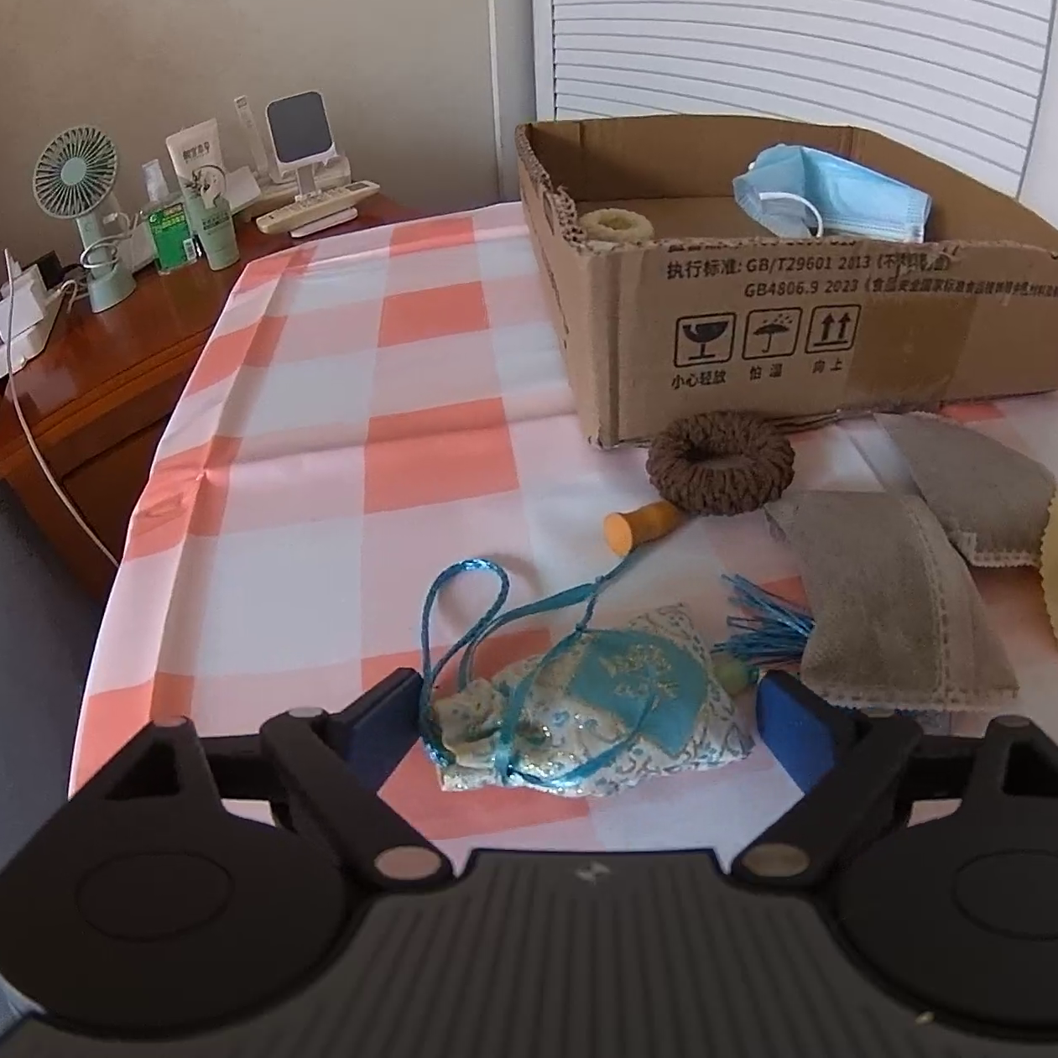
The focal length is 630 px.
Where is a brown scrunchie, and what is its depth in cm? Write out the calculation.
Location: (721, 463)
Edges: (645, 463), (794, 463)
Size in pixels = 794 − 645 = 149 px
Actual size ≈ 4.9 cm
Distance from the camera = focal length × actual size ÷ size in pixels = 630 × 4.9 ÷ 149 = 20.7 cm
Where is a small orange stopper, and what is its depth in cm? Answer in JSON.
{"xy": [638, 530], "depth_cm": 18.7}
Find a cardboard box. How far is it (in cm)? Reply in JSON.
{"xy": [810, 320], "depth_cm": 19.3}
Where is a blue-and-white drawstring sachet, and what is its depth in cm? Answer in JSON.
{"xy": [625, 706], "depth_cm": 13.1}
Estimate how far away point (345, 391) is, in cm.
25.3
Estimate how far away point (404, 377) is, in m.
0.259
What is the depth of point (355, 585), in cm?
18.5
